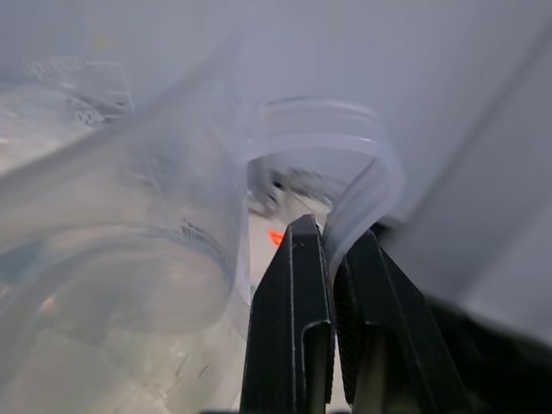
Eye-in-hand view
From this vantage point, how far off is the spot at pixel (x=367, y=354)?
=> 6.2 centimeters.
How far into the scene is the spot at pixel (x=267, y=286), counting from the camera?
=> 6.7 centimeters.
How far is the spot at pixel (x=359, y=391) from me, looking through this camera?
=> 6.6 centimeters.
